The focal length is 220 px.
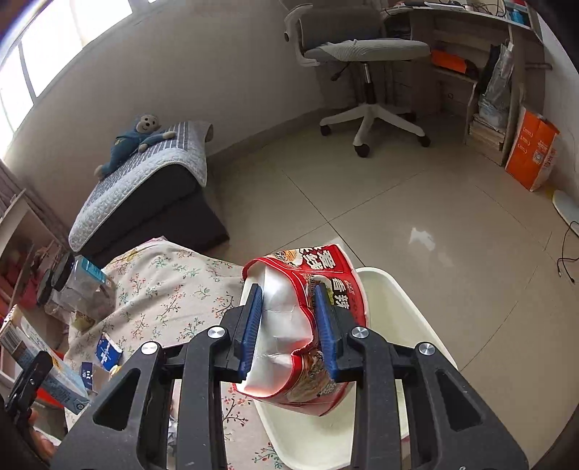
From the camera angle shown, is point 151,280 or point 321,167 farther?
point 321,167

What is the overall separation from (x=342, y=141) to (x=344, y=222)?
1.775ft

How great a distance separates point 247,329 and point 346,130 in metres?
1.21

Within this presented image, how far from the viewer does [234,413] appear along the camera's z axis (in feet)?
0.67

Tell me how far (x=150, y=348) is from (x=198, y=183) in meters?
0.61

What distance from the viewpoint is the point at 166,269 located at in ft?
1.34

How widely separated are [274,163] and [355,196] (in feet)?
1.56

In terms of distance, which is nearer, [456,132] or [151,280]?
[151,280]

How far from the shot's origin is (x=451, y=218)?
1.905 ft

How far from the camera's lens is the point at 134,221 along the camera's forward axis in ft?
1.86

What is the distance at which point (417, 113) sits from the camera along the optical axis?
1015 mm

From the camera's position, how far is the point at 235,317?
92mm

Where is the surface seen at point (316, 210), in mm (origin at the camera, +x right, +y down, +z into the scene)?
(91, -91, 767)

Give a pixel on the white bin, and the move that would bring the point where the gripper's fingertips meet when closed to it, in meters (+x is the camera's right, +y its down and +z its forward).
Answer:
(405,325), offset (0.151, 0.081, 0.121)

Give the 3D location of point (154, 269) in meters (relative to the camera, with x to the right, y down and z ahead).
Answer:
(-0.283, 0.069, 0.405)

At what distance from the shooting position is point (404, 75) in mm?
878

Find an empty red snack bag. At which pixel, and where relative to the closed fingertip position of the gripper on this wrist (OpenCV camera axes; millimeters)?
(307, 325), offset (8, 9, -21)

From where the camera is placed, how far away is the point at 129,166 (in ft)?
1.98

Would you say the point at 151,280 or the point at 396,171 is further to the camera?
the point at 396,171
